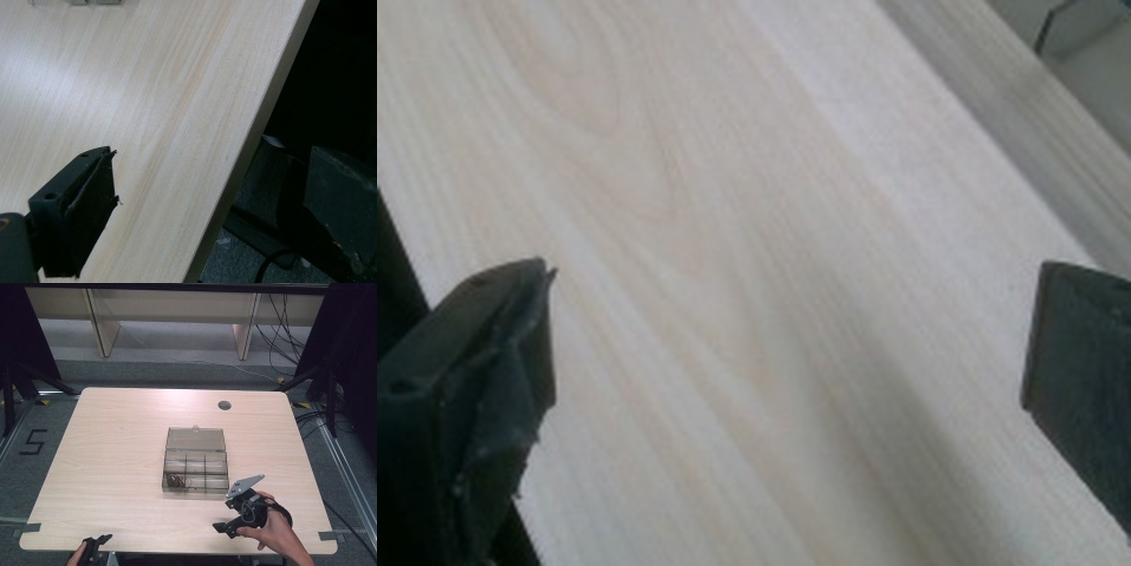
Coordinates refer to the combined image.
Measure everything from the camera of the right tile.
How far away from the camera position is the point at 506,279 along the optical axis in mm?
91

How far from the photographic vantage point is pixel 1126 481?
0.083 meters

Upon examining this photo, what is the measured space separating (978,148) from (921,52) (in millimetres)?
29

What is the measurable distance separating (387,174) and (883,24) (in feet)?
0.456

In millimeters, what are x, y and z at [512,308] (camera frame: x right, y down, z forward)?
(-30, 3, 85)

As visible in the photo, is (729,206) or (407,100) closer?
(729,206)

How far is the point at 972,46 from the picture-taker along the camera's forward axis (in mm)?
171

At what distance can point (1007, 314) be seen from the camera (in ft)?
0.507

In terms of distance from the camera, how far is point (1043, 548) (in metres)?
0.143

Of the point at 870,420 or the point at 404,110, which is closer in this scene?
the point at 870,420

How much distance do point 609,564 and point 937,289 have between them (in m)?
0.094

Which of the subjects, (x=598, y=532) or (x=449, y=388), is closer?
(x=449, y=388)

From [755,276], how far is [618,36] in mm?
79

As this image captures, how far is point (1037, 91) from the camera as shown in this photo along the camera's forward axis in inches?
6.55

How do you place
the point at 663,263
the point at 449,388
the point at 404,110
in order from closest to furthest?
1. the point at 449,388
2. the point at 663,263
3. the point at 404,110

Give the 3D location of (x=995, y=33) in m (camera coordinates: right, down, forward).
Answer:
(0.060, -0.062, 0.172)

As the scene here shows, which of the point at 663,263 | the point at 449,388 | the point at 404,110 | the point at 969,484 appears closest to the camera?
the point at 449,388

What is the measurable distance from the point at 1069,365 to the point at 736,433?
8.1 centimetres

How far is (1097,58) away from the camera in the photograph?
0.529 ft

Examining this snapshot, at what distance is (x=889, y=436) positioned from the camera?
152 millimetres

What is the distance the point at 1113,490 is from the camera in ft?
0.279

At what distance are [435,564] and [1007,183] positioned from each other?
0.459 ft

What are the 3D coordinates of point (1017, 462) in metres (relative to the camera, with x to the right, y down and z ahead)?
(0.054, 0.037, 0.147)
